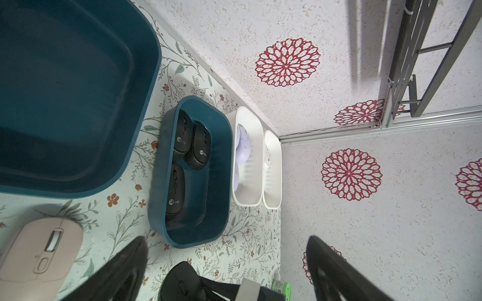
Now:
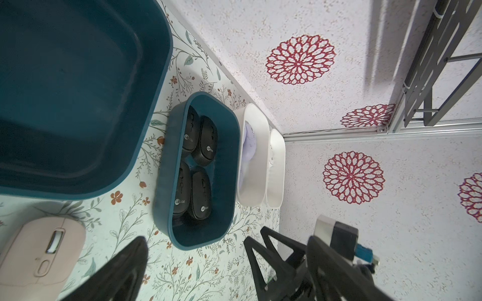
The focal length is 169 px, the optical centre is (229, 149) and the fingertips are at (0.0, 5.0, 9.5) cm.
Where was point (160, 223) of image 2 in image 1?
[155, 224]
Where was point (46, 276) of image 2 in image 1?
[45, 272]
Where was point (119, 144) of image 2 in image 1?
[114, 148]
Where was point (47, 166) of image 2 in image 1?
[47, 170]
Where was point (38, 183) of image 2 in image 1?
[37, 186]
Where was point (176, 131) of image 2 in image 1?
[168, 133]
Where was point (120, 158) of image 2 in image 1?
[114, 160]
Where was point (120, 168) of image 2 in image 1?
[114, 169]
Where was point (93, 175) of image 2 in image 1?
[89, 178]
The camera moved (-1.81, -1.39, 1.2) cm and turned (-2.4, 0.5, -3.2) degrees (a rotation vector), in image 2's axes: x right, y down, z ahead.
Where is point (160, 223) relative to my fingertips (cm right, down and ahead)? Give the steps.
In image 1: (155, 224)
Lens distortion: small, but non-square pixels can throw off triangulation
Estimated depth ≈ 25.9 cm
Right of the camera ≈ -10.6 cm
Down from the camera ≈ 10.7 cm
Offset = (right, down, depth) − fingertips = (-10.6, 10.7, 25.9) − (0.0, 5.0, 9.5) = (-10.6, 5.7, 16.4) cm
Is that point where the fingertips would close? no
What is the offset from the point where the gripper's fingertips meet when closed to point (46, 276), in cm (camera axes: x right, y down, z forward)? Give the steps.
In image 1: (45, 272)
Lens distortion: small
Without the rotation = (45, 272) rotated by (2.4, -0.5, 3.2) degrees = (41, 252)
Disparity in y = 252 − 276 = -24 px
Pixels from centre = 252 − 149 = 103 px
Depth = (focal length × move down − pixels from centre × move ahead) ÷ disparity = (169 × (-1.39) − 103 × 1.2) ÷ (-24) = (-234.91 − 123.6) ÷ (-24) = -358.51 ÷ (-24) = 14.9 cm
Right of the camera ≈ -16.3 cm
Down from the camera ≈ 10.6 cm
Offset = (right, down, depth) − fingertips = (-16.3, 10.6, 14.9) − (0.0, 5.0, 9.5) = (-16.3, 5.6, 5.4) cm
Is that point where the fingertips would close? no
